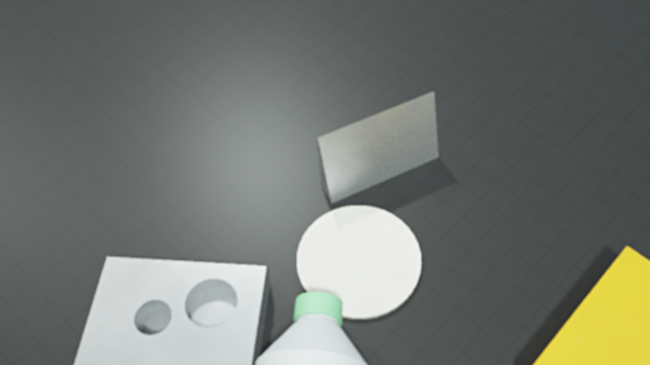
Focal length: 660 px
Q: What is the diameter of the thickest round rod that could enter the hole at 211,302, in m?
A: 0.034
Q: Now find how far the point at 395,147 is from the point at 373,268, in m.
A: 0.094
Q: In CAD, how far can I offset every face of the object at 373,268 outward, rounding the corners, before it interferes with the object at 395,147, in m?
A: 0.009
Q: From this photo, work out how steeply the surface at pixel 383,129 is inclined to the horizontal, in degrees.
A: 72
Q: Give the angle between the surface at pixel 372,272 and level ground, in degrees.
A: 0
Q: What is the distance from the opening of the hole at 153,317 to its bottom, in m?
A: 0.022
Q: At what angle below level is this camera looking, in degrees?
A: 56
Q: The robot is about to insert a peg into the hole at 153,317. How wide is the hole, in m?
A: 0.024
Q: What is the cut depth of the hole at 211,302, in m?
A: 0.013
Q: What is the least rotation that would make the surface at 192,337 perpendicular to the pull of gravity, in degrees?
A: 0
